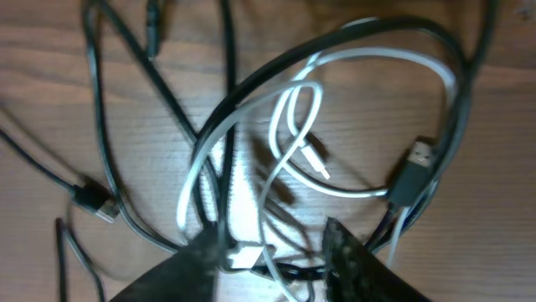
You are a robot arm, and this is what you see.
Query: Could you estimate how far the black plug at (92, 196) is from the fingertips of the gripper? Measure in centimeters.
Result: around 15.0cm
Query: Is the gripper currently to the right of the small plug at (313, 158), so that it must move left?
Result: no
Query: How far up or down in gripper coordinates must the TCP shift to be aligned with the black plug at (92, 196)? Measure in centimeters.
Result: 3.5cm down
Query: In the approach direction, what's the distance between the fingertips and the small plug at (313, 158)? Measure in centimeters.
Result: around 7.7cm
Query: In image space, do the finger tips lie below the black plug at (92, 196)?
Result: yes
